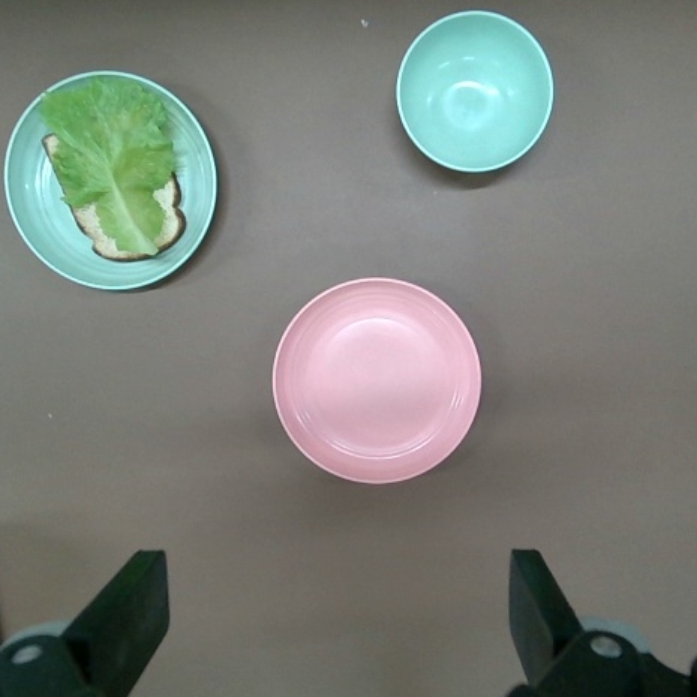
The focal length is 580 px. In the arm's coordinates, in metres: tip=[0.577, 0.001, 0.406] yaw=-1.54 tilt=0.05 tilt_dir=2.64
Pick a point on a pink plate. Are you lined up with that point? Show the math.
Pink plate: at (376, 375)
Going straight down, the gripper lands at: (376, 353)
Error right in the image: about 0.000 m
Error up in the image: about -0.022 m
Image right, in the arm's axes = (cos(yaw), sin(yaw)) = (cos(-1.54), sin(-1.54)) = (0.031, -1.000)
Image up, in the arm's axes = (-sin(yaw), cos(yaw)) = (1.000, 0.031)
Move = error right * image right + error up * image up = 0.000 * (0.031, -1.000) + (-0.022) * (1.000, 0.031) = (-0.022, -0.001) m
Goal = tip + move = (0.577, 0.001) + (-0.022, -0.001) = (0.555, 0.000) m
Length of the move = sqrt((-0.022)^2 + (-0.001)^2) = 0.022 m
Lined up (within 0.02 m)? 0.022 >= 0.02, so no
